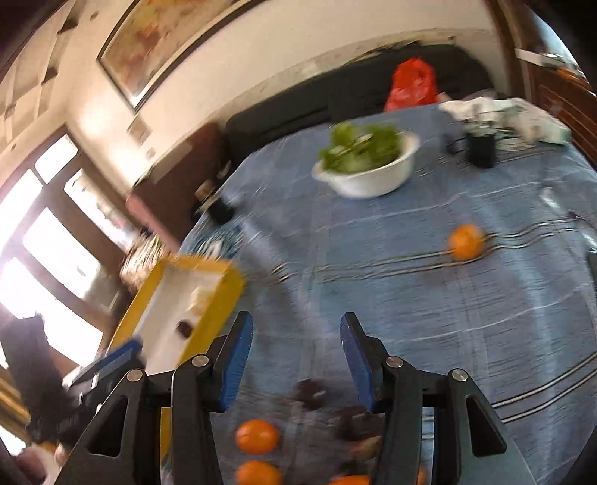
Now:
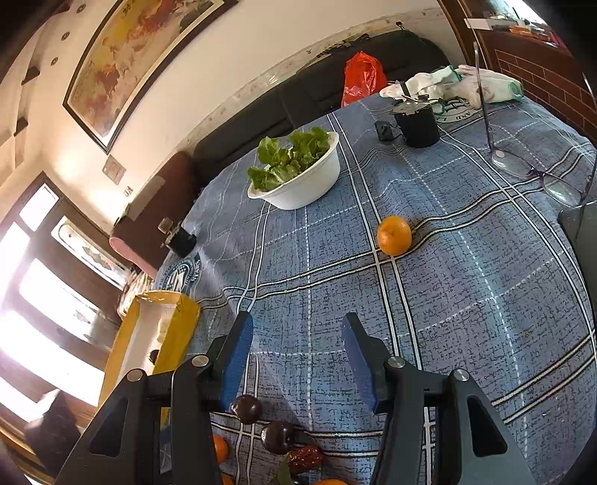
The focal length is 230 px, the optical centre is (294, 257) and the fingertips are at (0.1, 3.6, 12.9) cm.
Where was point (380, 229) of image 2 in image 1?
[457, 234]
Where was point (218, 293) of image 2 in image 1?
[270, 268]
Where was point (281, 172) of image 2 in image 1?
[351, 160]
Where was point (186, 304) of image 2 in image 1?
[230, 275]
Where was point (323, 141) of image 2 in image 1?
[395, 139]
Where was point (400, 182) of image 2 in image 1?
[467, 196]
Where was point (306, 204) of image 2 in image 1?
[374, 196]
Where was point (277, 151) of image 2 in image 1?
[352, 138]
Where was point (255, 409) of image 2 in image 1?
[324, 394]
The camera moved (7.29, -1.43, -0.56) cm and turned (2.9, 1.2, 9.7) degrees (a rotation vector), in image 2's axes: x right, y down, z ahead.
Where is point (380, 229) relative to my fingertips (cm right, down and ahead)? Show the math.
In image 1: (457, 234)
Lens distortion: too large to triangulate
Depth by eye ≈ 18.9 cm
Right of the camera ≈ 7.4 cm
Down from the camera ≈ -2.5 cm
From the fingertips = (right, down, depth) - fingertips = (7.4, -2.5, 18.9) - (0.1, 3.6, 12.9) = (7.3, -6.1, 6.0) cm
Would the fingertips close on that exact spot? no
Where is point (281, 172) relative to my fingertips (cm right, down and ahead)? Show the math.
In image 1: (351, 160)
Lens distortion: too large to triangulate
Depth by eye ≈ 29.8 cm
Right of the camera ≈ -1.9 cm
Down from the camera ≈ -11.5 cm
From the fingertips = (right, down, depth) - fingertips = (-1.9, -11.5, 29.8) - (0.1, 3.6, 12.9) = (-2.0, -15.1, 16.9) cm
Would the fingertips close on that exact spot? no
